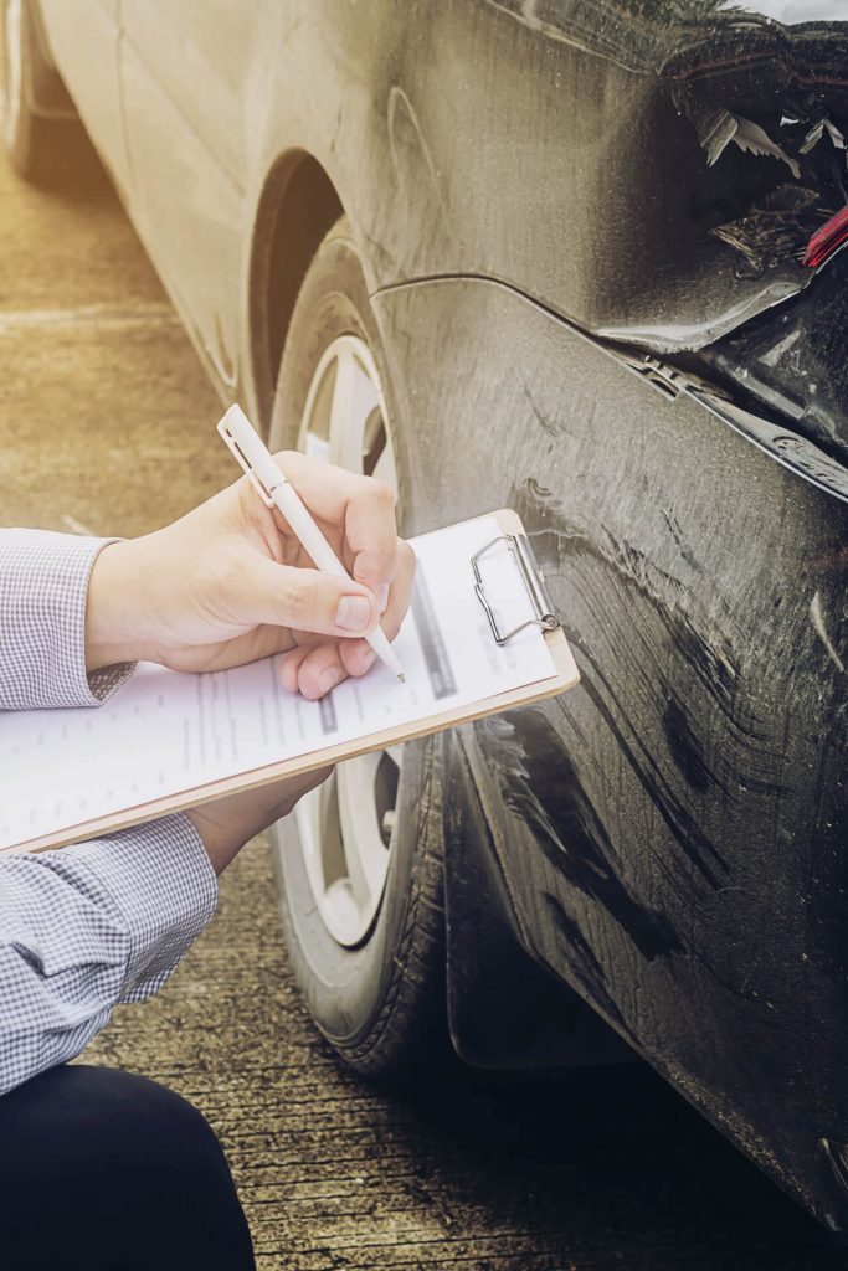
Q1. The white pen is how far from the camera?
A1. about 37.7 inches

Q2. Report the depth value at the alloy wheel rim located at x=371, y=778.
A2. about 53.1 inches

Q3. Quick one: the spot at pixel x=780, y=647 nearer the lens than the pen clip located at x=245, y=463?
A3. yes

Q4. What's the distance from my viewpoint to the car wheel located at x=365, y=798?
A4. about 53.4 inches

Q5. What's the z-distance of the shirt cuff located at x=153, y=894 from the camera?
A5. about 37.5 inches

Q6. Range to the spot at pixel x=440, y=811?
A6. about 44.3 inches

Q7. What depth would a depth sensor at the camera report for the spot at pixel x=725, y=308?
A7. about 34.6 inches

